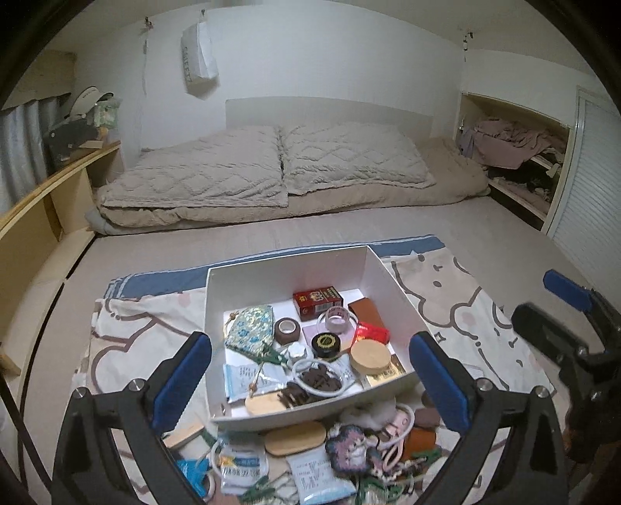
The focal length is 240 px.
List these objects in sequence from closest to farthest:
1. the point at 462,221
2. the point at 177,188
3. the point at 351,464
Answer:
the point at 351,464 → the point at 177,188 → the point at 462,221

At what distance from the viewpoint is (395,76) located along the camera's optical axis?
899 mm

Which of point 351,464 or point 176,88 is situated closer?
point 351,464

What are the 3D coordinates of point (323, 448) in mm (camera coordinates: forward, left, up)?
(251, -20, -245)

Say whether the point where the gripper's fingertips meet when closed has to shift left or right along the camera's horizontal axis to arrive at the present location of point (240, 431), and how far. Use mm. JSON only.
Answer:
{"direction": "left", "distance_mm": 91}

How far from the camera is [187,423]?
0.27 meters

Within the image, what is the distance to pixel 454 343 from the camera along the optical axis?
39.3cm

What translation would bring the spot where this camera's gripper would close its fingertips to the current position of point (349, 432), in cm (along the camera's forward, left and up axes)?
(11.0, -5.2, -17.2)

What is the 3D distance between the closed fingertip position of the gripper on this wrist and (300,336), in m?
0.30

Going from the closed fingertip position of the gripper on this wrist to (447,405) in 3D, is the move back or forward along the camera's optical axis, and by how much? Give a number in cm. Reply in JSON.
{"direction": "back", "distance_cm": 6.4}

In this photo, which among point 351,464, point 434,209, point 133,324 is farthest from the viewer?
point 434,209

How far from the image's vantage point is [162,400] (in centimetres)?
6.1

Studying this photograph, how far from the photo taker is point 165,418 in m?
0.06

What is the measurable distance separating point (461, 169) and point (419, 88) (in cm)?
52.1

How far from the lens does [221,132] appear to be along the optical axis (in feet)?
2.83

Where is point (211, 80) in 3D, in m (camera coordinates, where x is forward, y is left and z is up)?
(0.745, 0.424, 0.816)

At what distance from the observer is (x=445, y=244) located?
687mm

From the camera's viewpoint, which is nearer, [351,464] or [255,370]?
[351,464]

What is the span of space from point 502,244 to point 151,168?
135.8 centimetres

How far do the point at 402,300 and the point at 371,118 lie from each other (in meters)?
1.08

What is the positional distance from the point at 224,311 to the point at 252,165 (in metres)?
0.55

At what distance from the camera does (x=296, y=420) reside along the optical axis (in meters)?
0.26

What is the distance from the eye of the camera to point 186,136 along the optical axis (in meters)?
0.88

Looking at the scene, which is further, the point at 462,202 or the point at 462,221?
the point at 462,202

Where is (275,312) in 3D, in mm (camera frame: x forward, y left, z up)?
(461, 65, -92)

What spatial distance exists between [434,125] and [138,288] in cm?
162.9

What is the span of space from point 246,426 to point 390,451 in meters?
0.18
